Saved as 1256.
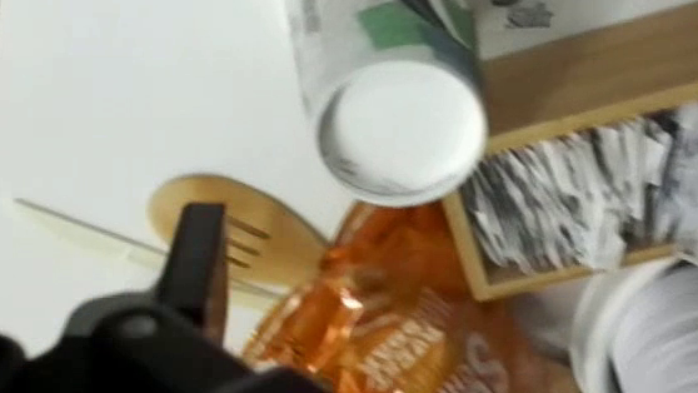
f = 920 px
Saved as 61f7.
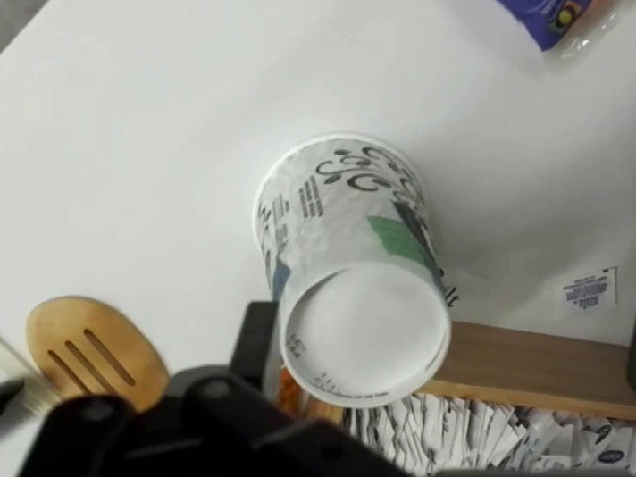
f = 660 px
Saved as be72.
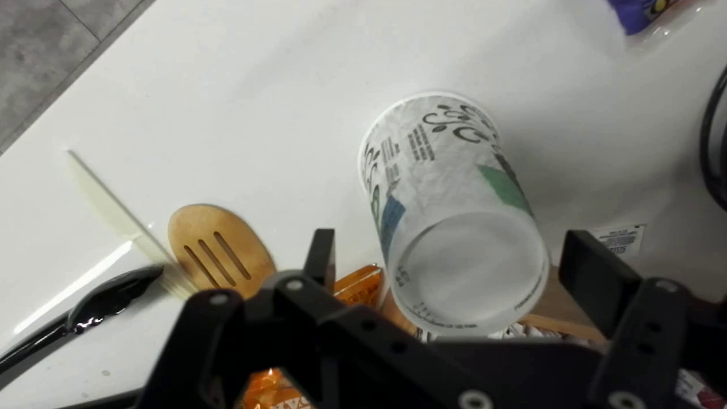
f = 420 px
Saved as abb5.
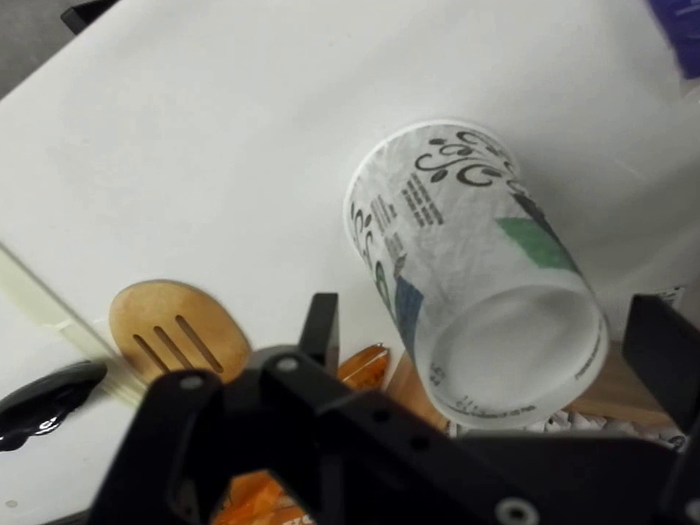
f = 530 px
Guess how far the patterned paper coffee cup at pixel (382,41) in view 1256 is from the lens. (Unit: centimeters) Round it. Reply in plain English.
Around 31 centimeters.
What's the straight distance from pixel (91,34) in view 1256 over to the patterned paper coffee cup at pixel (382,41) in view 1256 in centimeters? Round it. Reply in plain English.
17 centimeters
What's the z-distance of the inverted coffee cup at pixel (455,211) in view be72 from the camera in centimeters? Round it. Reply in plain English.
Its depth is about 15 centimeters.
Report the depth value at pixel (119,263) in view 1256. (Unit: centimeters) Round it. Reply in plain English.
49 centimeters from the camera.
